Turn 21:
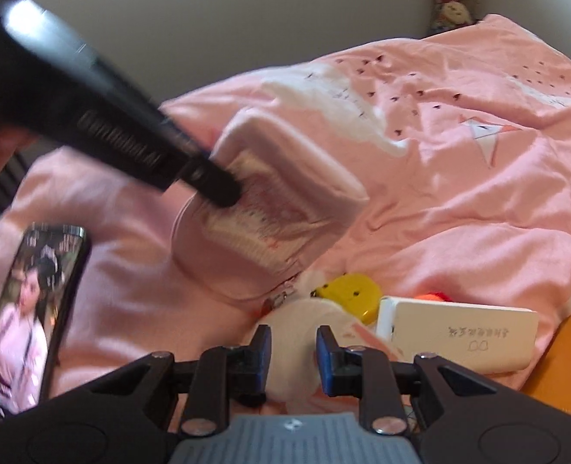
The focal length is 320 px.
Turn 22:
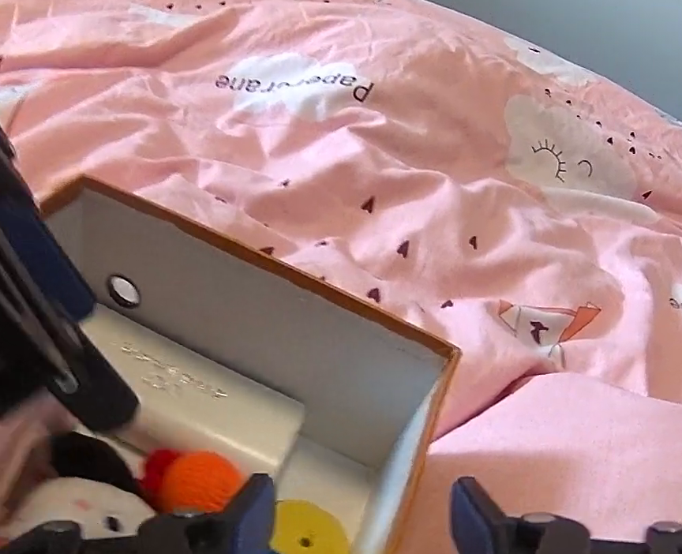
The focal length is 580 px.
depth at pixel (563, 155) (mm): 656
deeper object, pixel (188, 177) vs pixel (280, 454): pixel (188, 177)
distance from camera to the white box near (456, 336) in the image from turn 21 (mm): 198
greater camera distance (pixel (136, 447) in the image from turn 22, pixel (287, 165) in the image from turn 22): pixel (287, 165) in the image from turn 22
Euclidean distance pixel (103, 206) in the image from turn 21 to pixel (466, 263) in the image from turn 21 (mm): 306
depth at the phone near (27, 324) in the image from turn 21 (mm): 159
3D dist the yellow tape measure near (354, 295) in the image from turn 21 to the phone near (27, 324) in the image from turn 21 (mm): 260
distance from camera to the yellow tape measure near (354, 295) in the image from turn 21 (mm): 264
